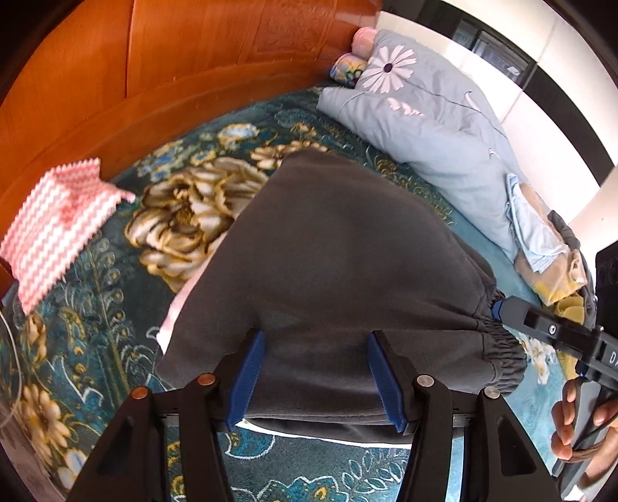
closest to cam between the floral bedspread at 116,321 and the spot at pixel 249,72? Looking at the floral bedspread at 116,321 and the spot at pixel 249,72, what sits nearer the lens is the floral bedspread at 116,321.
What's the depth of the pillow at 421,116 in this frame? The estimated depth of the pillow at 421,116 from the camera is 15.1 in.
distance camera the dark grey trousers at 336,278 From the viewpoint of this photo, the dark grey trousers at 336,278 is 5.2 in away.
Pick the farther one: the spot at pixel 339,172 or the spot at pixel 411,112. Comparing the spot at pixel 339,172 with the spot at pixel 411,112, the object at greater depth is the spot at pixel 411,112.
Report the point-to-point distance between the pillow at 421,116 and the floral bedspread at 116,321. Measured in 3D, the distance from the pillow at 421,116 to the floral bedspread at 116,321 is 23.8 in.
